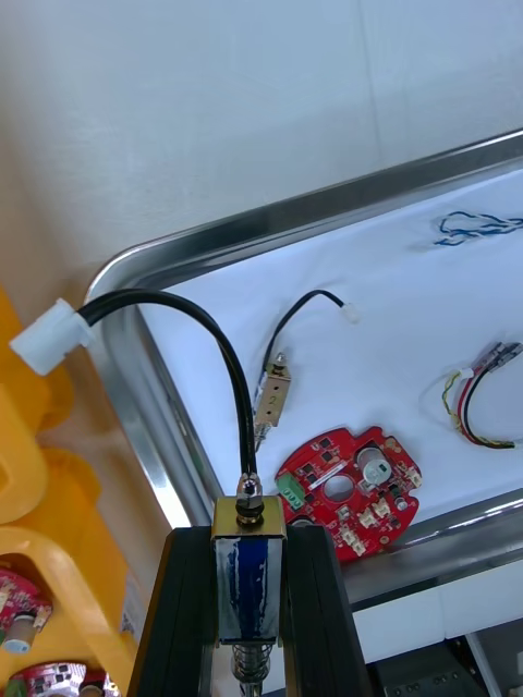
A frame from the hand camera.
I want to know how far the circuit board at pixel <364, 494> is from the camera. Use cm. 26.1
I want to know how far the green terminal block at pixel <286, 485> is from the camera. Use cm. 25.1
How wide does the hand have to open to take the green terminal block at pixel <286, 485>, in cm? 1.2
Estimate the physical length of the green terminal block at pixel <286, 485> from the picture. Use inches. 0.8
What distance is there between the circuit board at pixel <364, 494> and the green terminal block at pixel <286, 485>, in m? 0.051
